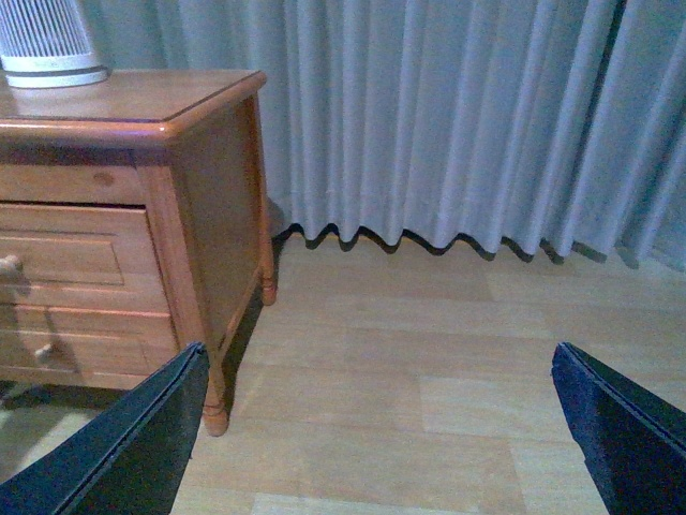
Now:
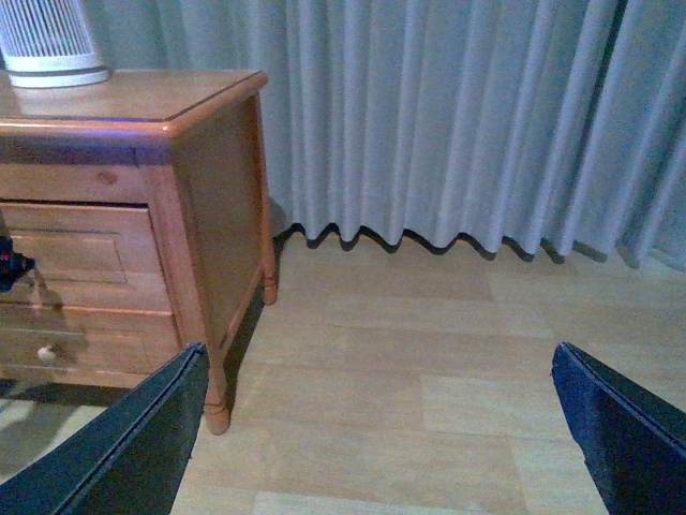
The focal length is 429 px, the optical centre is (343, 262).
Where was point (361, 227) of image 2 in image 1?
[360, 228]
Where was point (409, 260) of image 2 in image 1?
[409, 260]
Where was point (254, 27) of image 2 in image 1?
[253, 27]
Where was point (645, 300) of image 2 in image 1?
[645, 301]
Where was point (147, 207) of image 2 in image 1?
[144, 208]
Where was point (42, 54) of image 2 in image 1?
[39, 54]
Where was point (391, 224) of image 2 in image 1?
[390, 224]
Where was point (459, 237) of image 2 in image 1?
[458, 238]
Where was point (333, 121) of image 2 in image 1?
[332, 121]
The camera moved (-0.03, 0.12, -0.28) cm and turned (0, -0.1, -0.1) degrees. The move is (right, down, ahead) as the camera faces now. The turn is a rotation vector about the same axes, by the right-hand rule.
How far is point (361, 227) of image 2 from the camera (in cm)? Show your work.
Same point in image 1: (360, 228)
Lens distortion: small
Without the rotation = (360, 228) rotated by (0, 0.1, 0.1) degrees = (361, 228)
Parallax in y = 228 - 227 = 1 px, too small to triangulate
Depth: about 129.7 cm
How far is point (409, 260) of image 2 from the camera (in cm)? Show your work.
Same point in image 1: (409, 260)
Lens distortion: small
Without the rotation = (409, 260) rotated by (0, 0.1, 0.1) degrees = (410, 260)
Parallax in x = 410 - 409 = 1 px, too small to triangulate
Depth: about 117.5 cm
